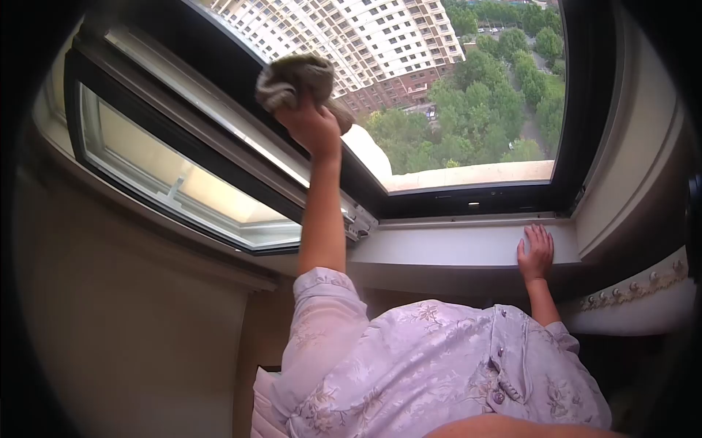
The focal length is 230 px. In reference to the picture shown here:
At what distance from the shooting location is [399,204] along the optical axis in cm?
61.3

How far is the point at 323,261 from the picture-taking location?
0.363 meters

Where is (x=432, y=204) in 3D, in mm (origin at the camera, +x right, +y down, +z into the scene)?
(206, -65, 582)

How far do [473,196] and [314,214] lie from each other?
41.5cm

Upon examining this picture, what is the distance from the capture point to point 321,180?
0.358 m

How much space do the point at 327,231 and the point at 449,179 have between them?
47.8 centimetres

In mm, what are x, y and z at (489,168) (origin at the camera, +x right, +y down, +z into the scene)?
(423, -189, 611)

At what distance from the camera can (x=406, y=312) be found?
28.6 cm

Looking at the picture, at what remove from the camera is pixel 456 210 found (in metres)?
0.563

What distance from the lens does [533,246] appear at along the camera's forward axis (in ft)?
1.309

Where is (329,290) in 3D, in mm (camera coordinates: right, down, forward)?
(-37, 89, 316)

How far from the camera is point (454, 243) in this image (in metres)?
0.545

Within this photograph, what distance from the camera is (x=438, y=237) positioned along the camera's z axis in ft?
1.885

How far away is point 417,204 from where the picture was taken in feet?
1.969
